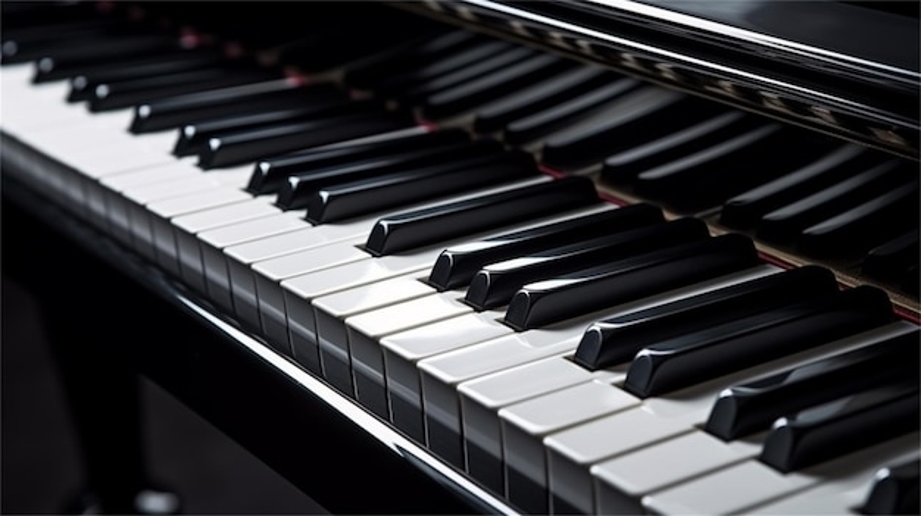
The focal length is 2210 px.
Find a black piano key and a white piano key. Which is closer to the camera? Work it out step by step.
Black piano key: pixel (754, 340), depth ≈ 74.8 cm
White piano key: pixel (334, 259), depth ≈ 87.1 cm
Compare the depths: 74.8 < 87.1
Answer: black piano key
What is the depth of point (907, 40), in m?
0.78
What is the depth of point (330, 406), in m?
0.84
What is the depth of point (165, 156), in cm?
103.4
